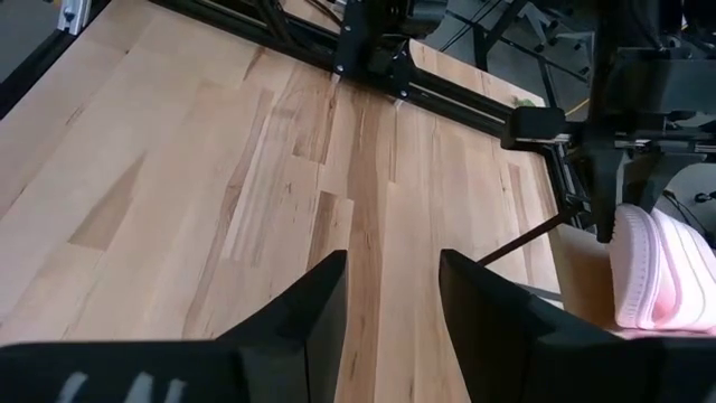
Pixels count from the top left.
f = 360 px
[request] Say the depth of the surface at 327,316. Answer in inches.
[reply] The surface at 327,316 sits about 2.8 inches away.
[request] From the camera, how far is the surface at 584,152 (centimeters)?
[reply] 28.5 centimeters from the camera.
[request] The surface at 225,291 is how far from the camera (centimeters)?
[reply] Roughly 34.5 centimeters.
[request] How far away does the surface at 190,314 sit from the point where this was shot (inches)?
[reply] About 12.7 inches.
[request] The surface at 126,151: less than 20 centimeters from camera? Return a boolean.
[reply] False
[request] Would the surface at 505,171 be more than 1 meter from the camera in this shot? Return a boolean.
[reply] False
